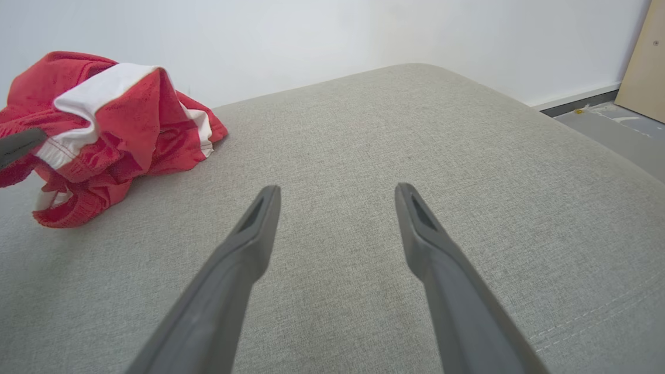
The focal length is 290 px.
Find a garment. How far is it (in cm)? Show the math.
Location: (127, 129)
Edges: (47, 55), (121, 199)
Apparent size = sqrt((121 - 47)^2 + (199 - 55)^2) = 162 px
Actual size: about 13.8 cm
Distance = focal length * actual size / apparent size = 290 * 13.8 / 162 = 24.7 cm
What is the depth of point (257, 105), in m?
0.440
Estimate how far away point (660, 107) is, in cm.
78.5
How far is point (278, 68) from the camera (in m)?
0.635
